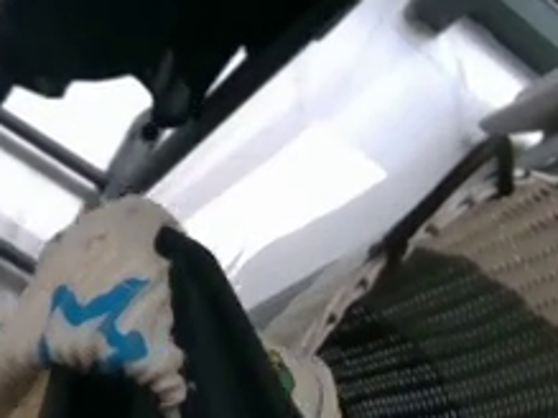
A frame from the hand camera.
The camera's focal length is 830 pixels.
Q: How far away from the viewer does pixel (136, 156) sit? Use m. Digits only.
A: 0.959
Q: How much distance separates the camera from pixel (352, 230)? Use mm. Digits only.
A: 1140
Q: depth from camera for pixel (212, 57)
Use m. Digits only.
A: 0.597
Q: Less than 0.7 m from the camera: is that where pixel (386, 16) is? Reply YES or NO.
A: NO.
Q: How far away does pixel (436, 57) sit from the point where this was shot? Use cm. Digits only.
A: 128.8
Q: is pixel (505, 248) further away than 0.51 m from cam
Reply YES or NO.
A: YES.
